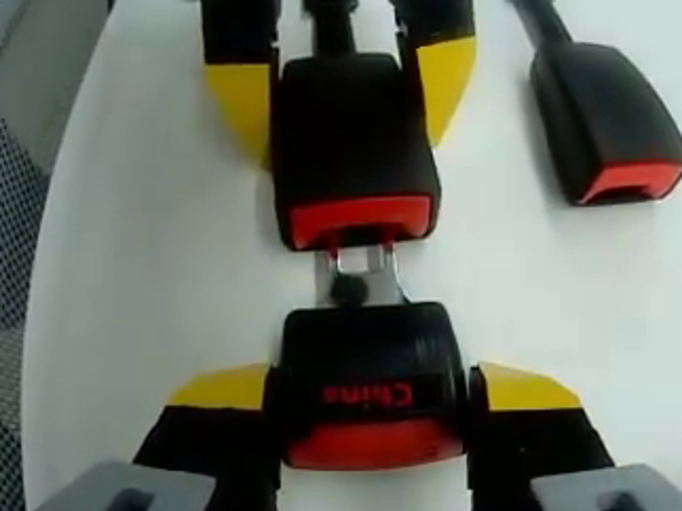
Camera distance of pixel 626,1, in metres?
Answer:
about 0.217 metres
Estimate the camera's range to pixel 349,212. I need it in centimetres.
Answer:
about 13.4 centimetres
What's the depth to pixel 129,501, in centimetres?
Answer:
about 6.0 centimetres
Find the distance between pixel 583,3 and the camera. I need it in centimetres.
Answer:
about 21.4 centimetres
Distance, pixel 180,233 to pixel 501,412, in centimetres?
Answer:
about 12.4 centimetres
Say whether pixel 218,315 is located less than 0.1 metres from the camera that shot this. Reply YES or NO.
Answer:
NO
